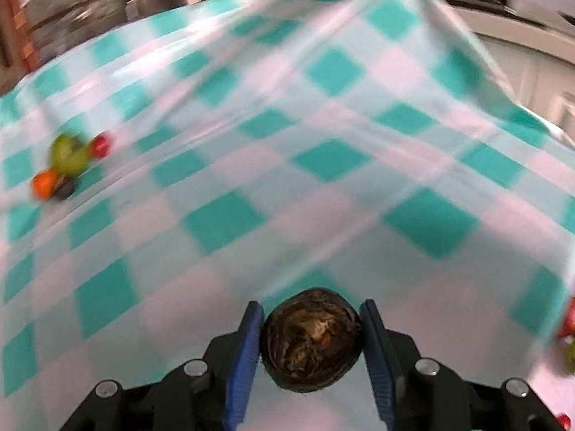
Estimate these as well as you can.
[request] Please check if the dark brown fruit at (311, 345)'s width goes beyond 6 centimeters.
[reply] No
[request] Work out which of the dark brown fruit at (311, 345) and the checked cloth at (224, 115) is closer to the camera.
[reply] The dark brown fruit
